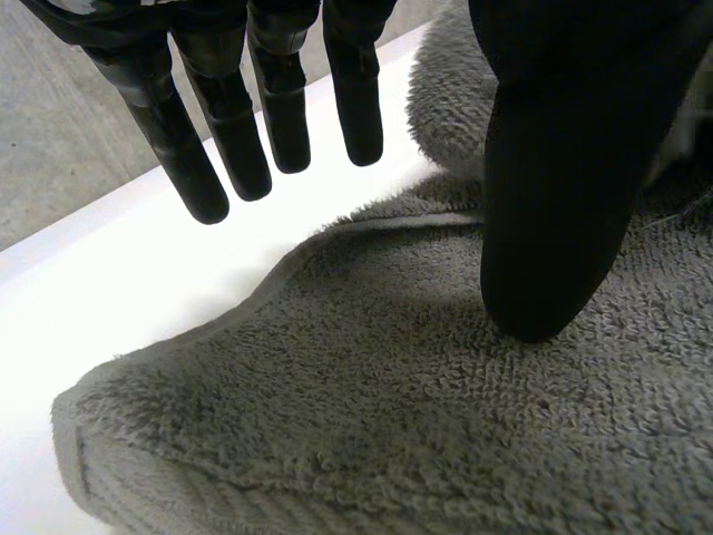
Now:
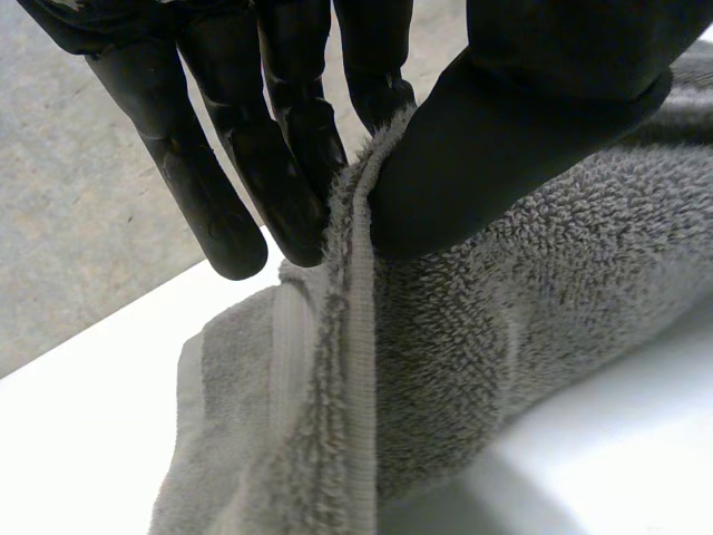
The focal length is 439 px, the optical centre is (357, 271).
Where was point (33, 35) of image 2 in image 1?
out of view
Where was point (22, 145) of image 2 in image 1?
out of view
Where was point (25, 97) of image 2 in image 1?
out of view
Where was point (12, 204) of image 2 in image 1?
out of view
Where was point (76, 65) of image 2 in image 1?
out of view
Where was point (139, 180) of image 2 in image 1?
out of view
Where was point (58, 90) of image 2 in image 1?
out of view
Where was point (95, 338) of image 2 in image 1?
out of view
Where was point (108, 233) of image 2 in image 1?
out of view
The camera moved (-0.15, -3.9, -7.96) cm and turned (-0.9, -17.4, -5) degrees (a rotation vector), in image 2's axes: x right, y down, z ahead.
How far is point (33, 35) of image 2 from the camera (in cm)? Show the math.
Match in image 1: out of view, so can't triangulate
Estimated depth ≈ 50.4 cm
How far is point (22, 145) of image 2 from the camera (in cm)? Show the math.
Match in image 1: out of view, so can't triangulate
Estimated depth ≈ 52.4 cm
